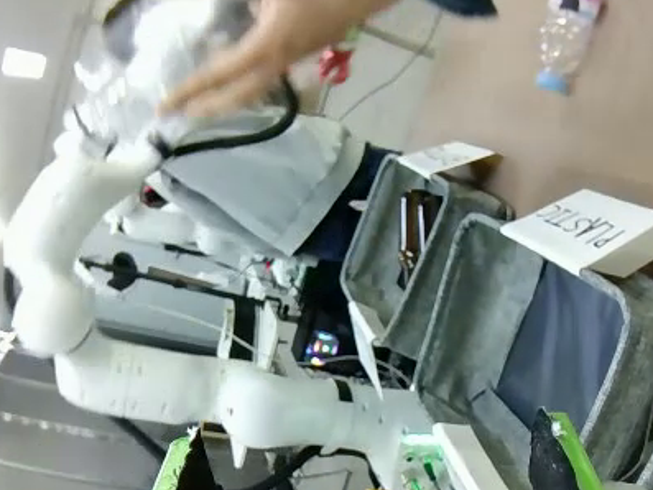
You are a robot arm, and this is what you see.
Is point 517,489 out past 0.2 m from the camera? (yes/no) yes
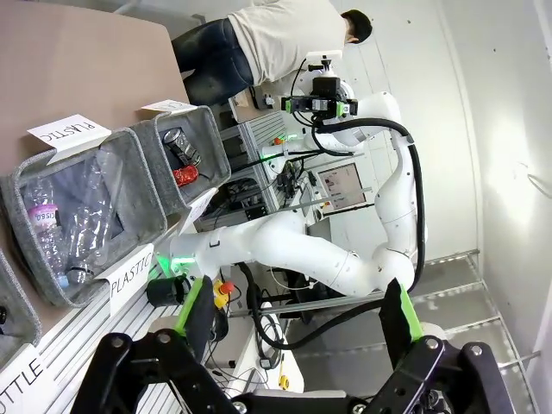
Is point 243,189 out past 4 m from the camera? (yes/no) no
